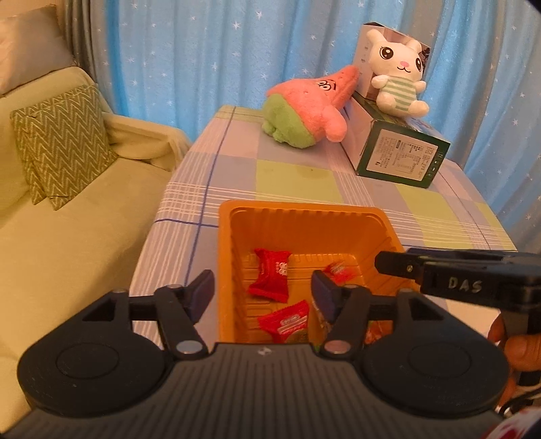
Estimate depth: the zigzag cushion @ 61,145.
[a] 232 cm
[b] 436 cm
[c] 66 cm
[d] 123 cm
c
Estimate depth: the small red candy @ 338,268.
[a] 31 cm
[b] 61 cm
a
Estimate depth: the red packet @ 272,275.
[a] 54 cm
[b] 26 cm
b
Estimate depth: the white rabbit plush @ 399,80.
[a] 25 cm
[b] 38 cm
b
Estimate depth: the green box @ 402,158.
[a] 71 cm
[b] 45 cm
b
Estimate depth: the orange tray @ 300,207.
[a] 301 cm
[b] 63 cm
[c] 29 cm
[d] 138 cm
c
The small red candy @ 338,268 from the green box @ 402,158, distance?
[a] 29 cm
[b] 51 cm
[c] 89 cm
a
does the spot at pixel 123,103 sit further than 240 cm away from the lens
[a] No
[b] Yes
a
